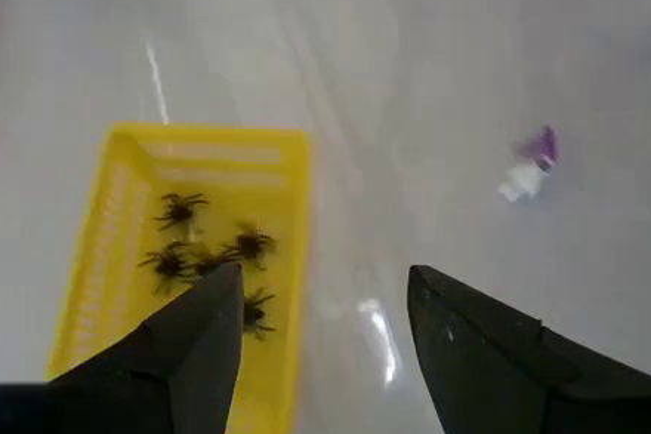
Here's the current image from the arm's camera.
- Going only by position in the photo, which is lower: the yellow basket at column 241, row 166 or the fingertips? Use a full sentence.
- In the photo, the fingertips appear lower than the yellow basket at column 241, row 166.
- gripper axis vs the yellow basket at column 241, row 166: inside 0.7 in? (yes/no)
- No
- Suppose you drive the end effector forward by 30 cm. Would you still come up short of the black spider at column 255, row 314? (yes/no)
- No
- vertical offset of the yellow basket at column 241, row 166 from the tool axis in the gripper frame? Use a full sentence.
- In the gripper's frame, the vertical correction needed to align with the yellow basket at column 241, row 166 is 2.1 cm down.
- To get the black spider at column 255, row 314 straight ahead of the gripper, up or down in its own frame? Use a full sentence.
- To aim directly at the black spider at column 255, row 314, the end effector must shift, in its own frame, down.
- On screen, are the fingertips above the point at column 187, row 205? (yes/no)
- No.
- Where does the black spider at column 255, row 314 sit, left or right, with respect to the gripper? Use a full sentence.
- To reach the black spider at column 255, row 314, the hand has to go left.
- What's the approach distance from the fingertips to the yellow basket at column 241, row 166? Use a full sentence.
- Along the tool axis, the yellow basket at column 241, row 166 sits beyond the tool tip by 17.4 cm.
